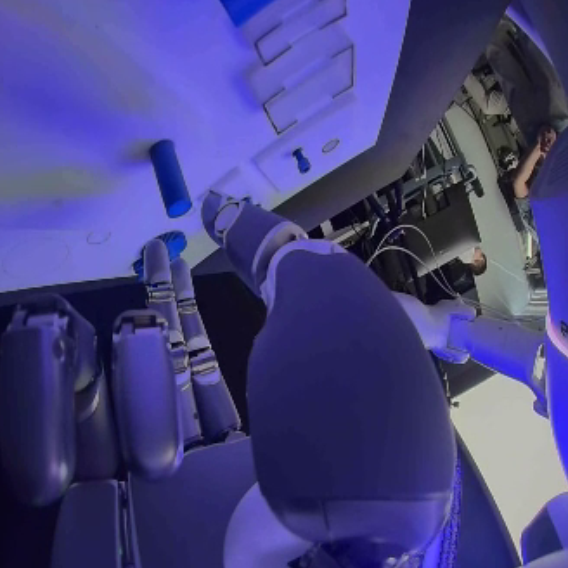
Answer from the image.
is the camera less than 20 cm away from the short blue cylinder at (170, 177)
Answer yes or no. -> Yes.
Work out whether the spot at pixel (444, 317) or the spot at pixel (73, 172) is the more distant one. -> The spot at pixel (444, 317).
In this image, is the spot at pixel (189, 168) over 9 cm away from the camera? Answer yes or no. -> Yes.
which one closer to camera, the spot at pixel (198, 146) or the spot at pixel (265, 132)? -> The spot at pixel (198, 146).
the spot at pixel (274, 70) further than 7 cm from cam
Answer yes or no. -> Yes.
distance from camera to the spot at pixel (291, 97), in centimeters? -> About 14.1 cm.
Find the real distance, not the image one, between the short blue cylinder at (170, 177) and the spot at pixel (198, 146). (Unit: centimeters) -> About 5.5 cm.
